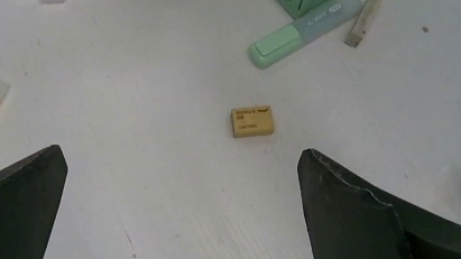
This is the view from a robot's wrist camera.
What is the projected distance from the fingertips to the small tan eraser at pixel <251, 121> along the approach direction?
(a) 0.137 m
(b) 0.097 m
a
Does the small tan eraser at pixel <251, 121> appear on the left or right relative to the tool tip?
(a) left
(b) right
b
